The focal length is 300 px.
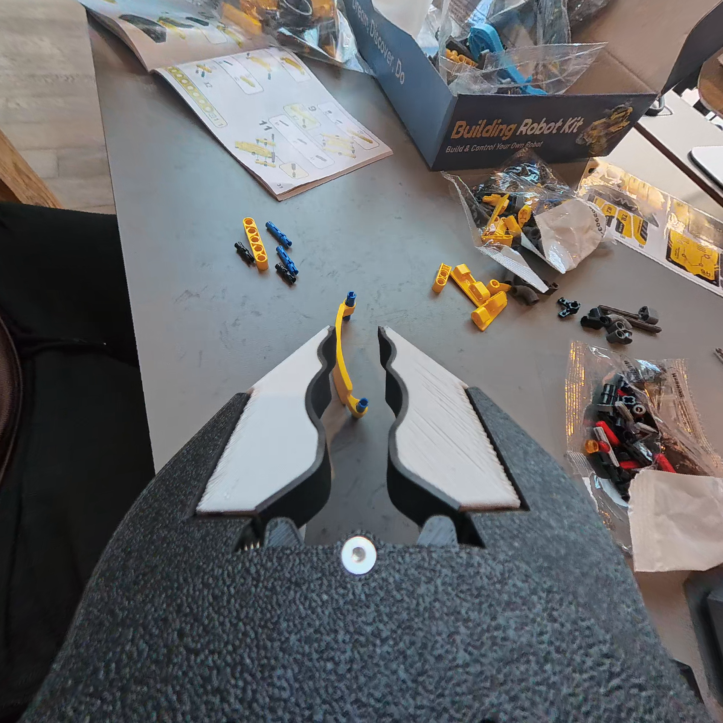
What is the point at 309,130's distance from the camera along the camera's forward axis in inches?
10.53

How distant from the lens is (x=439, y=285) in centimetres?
21.0

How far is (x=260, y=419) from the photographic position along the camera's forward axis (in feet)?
0.277

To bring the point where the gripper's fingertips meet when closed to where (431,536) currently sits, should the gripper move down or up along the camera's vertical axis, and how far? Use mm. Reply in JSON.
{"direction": "down", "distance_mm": 47}

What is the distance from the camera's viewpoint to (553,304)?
23.2 cm

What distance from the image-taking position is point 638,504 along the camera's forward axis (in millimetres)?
146

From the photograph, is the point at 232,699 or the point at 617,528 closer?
the point at 232,699

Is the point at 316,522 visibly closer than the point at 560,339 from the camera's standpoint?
Yes

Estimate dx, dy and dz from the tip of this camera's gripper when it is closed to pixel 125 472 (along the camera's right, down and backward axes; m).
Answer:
(-0.163, 0.091, -0.057)

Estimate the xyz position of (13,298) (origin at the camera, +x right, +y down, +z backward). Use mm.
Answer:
(-292, -53, -255)

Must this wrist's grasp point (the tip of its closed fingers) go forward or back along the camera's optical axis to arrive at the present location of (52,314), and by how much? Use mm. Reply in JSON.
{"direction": "forward", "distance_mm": 111}

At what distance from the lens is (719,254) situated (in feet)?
0.982

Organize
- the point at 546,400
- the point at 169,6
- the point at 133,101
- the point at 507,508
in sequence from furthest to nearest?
the point at 169,6, the point at 133,101, the point at 546,400, the point at 507,508

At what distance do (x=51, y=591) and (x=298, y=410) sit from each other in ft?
0.738

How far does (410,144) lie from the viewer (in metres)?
0.289

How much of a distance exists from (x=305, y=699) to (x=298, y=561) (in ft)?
0.052

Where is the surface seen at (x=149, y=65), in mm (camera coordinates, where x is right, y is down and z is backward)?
(-183, -255, -261)

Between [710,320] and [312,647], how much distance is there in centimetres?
37.5

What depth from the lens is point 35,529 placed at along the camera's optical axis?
7.39 inches

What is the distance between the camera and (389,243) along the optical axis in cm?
22.9

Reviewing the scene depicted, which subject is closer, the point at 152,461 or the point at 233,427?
the point at 233,427

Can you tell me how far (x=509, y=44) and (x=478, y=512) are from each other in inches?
19.22

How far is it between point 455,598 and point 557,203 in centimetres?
29.6

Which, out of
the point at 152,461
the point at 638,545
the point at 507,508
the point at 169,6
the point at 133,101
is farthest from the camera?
the point at 169,6

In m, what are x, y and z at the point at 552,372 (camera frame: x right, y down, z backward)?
(0.128, 0.007, -0.203)

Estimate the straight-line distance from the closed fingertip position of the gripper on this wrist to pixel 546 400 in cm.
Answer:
13.1
